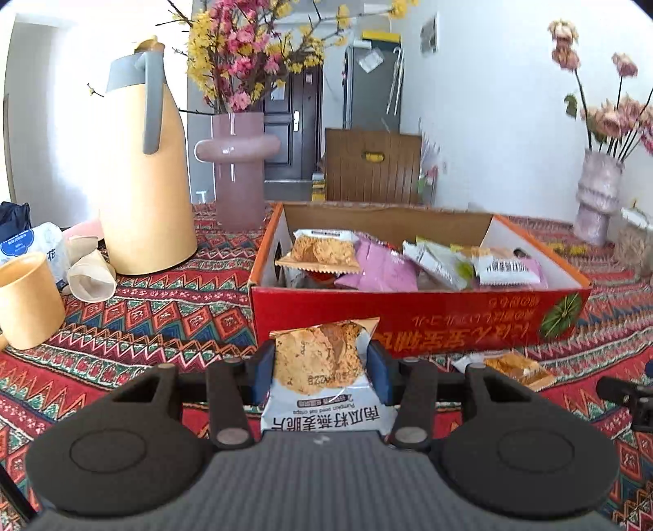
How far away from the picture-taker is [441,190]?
1917 mm

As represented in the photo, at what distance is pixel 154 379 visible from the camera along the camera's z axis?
80 millimetres

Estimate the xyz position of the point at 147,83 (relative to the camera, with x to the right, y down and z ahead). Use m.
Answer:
(-0.185, -0.199, 0.237)

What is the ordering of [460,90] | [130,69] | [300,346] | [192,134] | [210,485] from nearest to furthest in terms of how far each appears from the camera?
[210,485], [300,346], [130,69], [460,90], [192,134]

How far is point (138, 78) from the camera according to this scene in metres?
0.263

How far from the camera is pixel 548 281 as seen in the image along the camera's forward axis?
0.937ft

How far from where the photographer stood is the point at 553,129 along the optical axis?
79.2cm

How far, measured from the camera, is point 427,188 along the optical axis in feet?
6.736

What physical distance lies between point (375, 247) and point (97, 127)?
0.367 meters

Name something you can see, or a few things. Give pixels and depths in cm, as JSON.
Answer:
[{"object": "red box", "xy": [420, 315], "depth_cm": 21.5}, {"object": "tablecloth", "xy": [163, 315], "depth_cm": 28.3}, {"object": "oat crisp packet", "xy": [323, 378], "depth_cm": 12.4}]

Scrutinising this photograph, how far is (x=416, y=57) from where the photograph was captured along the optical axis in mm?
2101

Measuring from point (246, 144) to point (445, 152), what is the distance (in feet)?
5.804

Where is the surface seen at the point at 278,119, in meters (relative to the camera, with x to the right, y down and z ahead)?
(-0.707, -2.398, 4.326)

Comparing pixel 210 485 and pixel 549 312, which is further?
pixel 549 312

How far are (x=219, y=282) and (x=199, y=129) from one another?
2866 millimetres

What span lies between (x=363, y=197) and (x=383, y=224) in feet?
2.741

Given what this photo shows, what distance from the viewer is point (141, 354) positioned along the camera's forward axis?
22.8cm

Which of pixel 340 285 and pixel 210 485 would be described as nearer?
pixel 210 485
